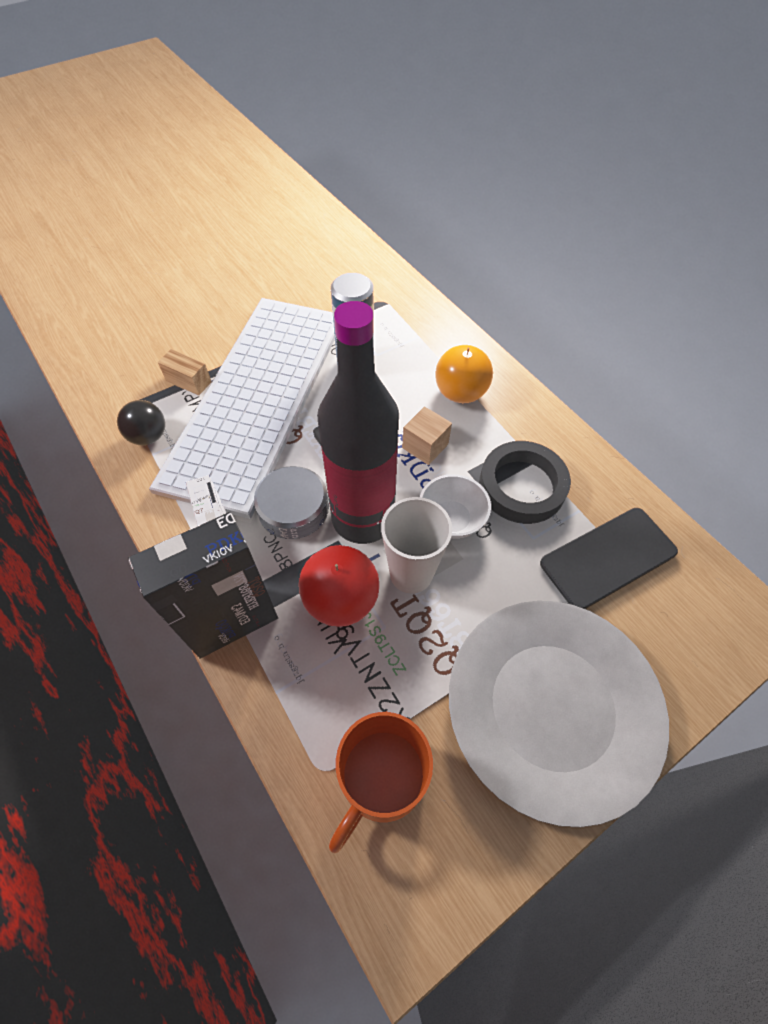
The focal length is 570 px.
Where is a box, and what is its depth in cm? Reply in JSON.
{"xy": [205, 585], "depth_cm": 49.0}
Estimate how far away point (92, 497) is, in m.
1.663
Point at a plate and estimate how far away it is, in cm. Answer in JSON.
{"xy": [558, 713], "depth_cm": 57.2}
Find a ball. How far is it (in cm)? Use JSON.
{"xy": [141, 422], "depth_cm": 69.9}
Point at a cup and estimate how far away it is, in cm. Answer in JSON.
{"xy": [415, 537], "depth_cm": 63.0}
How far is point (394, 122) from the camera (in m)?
2.748
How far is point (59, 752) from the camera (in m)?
0.838
